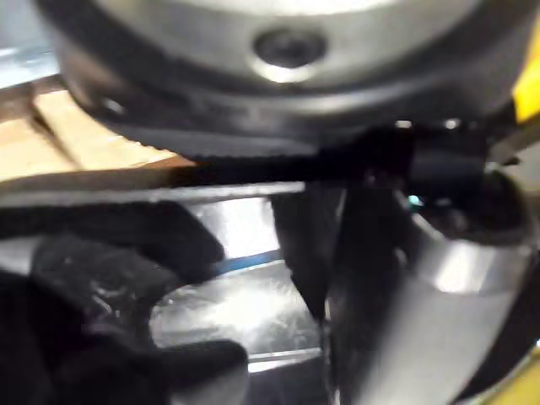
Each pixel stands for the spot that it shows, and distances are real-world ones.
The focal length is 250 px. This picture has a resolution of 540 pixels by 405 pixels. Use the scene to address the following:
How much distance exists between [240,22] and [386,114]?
48 millimetres

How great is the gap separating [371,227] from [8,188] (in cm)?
10.2

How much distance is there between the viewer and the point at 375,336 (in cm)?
5.6

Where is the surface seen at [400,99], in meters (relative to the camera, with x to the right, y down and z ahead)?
(0.034, -0.033, 0.071)

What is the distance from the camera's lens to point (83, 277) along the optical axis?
0.384 feet

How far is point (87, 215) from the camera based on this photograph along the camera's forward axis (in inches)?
4.29

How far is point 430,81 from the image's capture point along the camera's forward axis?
0.239 feet

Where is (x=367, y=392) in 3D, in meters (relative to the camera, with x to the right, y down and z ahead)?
(0.021, 0.042, 0.061)

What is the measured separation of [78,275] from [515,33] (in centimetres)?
19.0

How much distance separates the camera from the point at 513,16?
73 millimetres

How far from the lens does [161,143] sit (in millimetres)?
79

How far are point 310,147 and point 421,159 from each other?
2.8 centimetres

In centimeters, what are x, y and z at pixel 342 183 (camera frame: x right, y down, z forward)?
(1.5, -0.8, 6.3)

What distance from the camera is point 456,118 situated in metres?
0.080

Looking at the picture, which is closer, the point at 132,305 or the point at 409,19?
the point at 409,19

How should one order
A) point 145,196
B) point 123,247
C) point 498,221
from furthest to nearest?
point 123,247, point 145,196, point 498,221

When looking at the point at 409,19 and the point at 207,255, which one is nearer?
the point at 409,19

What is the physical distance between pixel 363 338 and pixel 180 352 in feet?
0.187

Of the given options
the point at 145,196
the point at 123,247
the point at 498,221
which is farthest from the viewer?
the point at 123,247

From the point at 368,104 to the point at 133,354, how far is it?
99mm

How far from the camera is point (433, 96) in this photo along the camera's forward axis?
0.074 meters

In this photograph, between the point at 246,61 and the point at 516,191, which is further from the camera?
the point at 246,61

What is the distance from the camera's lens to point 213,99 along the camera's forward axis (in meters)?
0.075
